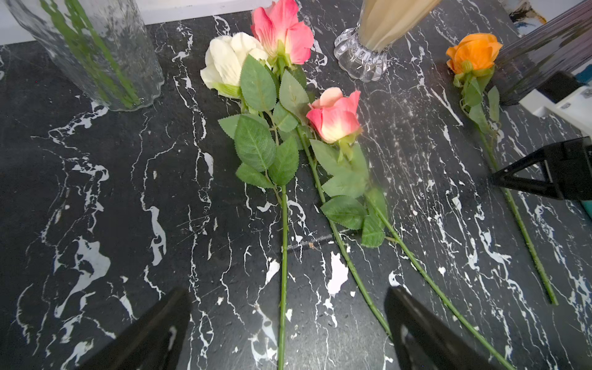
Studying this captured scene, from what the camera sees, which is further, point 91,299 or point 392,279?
point 392,279

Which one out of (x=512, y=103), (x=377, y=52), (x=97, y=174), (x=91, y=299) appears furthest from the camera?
(x=512, y=103)

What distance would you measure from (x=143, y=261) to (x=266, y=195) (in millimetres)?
129

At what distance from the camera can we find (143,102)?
22.5 cm

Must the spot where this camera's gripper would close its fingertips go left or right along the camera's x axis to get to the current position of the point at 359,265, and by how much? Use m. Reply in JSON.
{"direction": "right", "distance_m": 0.081}

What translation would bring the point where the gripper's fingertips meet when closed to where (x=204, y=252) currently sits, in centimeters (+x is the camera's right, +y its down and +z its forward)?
(-8.4, 1.6, 10.9)

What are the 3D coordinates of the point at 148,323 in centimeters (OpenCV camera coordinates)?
(-4.8, 4.6, 7.1)

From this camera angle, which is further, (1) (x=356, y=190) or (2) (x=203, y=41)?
(2) (x=203, y=41)

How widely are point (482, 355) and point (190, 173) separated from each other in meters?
0.39

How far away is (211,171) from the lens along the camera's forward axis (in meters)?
0.23

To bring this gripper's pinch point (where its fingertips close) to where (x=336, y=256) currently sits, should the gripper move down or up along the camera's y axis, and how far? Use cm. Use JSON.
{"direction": "down", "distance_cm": 3.1}

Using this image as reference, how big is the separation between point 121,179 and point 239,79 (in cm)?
15.5

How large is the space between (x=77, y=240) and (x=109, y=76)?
0.14 meters

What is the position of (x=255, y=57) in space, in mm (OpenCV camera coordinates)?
(-40, -137, 245)

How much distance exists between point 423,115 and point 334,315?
0.31 meters

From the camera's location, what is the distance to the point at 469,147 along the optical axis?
343mm

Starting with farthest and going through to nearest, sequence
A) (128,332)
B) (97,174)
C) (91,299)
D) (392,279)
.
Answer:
1. (392,279)
2. (97,174)
3. (91,299)
4. (128,332)

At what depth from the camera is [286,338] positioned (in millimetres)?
201

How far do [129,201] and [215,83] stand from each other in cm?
14.9

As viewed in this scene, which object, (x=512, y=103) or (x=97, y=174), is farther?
(x=512, y=103)

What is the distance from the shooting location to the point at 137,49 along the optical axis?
0.18 meters

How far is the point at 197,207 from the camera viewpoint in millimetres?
215

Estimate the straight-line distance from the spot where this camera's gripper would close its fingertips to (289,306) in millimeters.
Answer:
134

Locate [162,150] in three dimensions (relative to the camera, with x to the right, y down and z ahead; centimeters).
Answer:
(-13.6, -3.1, 22.3)

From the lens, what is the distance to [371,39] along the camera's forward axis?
28.7 cm

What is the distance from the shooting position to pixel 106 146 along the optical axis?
0.21 m

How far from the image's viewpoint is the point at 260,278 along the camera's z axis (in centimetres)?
21.0
